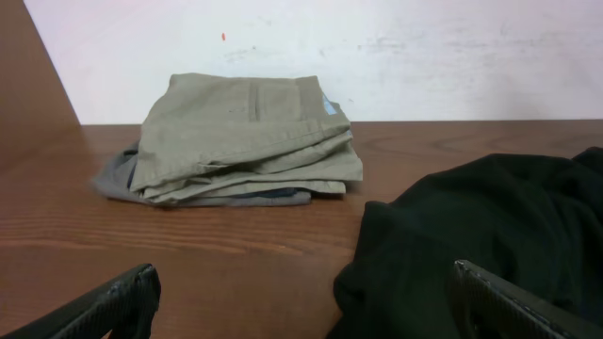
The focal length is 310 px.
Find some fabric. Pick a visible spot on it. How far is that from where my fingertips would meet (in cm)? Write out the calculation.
Where the fingertips would meet: at (300, 278), depth: about 9.5 cm
Fabric: at (239, 131), depth: about 37.8 cm
Forward = object depth - fingertip depth = 37.8 - 9.5 = 28.3 cm
Right of the fingertips: about -7.8 cm
Down from the fingertips: about -8.1 cm
Distance = sqrt(forward^2 + right^2 + down^2) = sqrt(28.3^2 + (-7.8)^2 + (-8.1)^2) = 30.5 cm
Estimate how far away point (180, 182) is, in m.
0.36
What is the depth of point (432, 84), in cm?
56.8
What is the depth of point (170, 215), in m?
0.39
